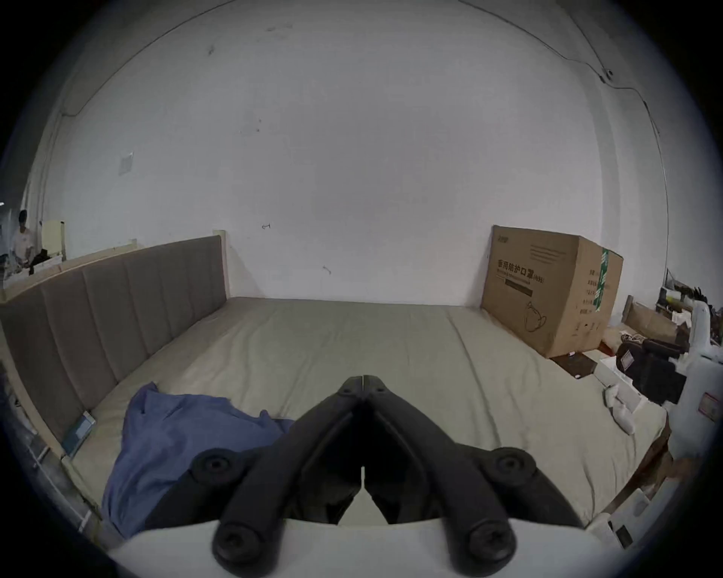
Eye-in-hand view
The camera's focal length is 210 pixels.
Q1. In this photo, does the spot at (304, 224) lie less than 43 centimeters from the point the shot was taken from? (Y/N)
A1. N

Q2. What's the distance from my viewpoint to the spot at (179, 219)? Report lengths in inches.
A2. 37.8

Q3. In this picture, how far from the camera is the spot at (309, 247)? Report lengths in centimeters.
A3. 106.7

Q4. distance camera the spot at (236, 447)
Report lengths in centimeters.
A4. 29.3

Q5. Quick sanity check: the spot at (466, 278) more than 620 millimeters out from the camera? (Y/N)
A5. Y

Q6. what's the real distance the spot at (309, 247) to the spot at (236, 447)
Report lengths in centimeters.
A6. 93.7

